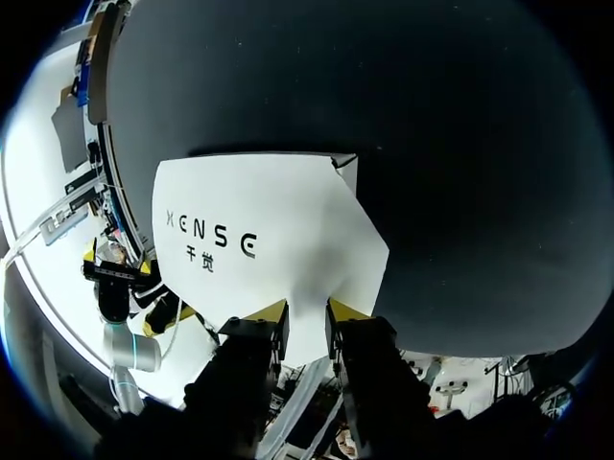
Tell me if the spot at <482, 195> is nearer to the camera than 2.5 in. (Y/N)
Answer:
N
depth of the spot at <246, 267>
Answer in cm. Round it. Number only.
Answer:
13
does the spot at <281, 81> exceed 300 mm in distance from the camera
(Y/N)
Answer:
N
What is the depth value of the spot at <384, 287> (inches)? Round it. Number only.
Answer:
6
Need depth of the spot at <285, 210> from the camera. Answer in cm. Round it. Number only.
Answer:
11
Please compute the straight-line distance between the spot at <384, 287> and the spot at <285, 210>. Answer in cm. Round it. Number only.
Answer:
11
